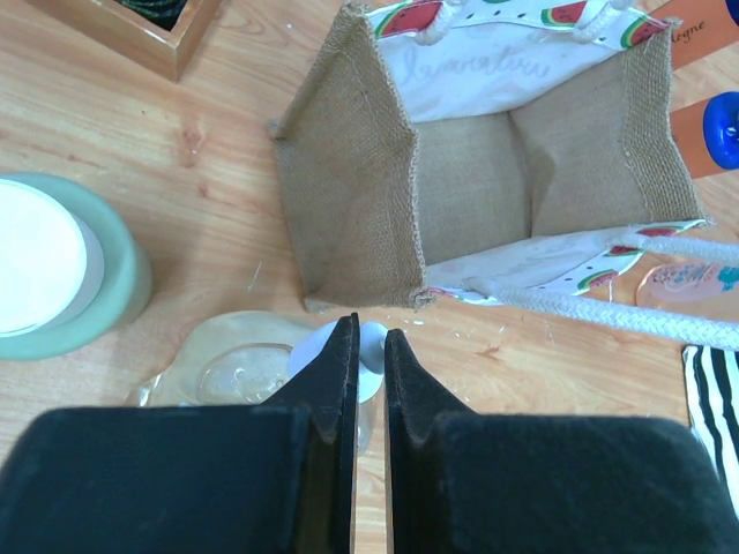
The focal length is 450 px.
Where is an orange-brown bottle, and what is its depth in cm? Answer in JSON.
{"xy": [709, 28], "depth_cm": 35.1}
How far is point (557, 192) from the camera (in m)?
0.349
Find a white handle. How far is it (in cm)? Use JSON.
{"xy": [688, 329], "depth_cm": 15.0}
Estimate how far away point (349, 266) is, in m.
0.259
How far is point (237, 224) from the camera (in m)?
0.309
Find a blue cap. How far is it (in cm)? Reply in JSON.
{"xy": [717, 129], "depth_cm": 31.0}
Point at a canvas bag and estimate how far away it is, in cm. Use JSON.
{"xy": [432, 156], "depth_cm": 36.9}
